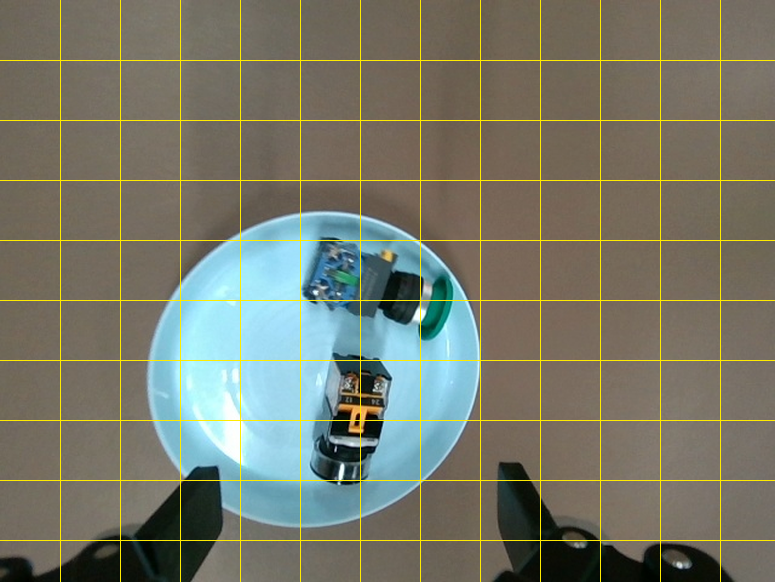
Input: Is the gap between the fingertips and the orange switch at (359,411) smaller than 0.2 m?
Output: yes
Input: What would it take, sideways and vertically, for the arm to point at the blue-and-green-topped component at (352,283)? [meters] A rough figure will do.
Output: 0.01 m to the left and 0.06 m up, then it's aligned.
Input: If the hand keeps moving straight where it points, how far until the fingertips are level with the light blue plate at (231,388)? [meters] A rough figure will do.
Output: 0.10 m or so.
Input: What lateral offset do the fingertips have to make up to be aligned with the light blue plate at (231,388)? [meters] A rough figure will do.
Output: Estimate: 0.08 m to the left.
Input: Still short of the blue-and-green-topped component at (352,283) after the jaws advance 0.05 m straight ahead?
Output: yes
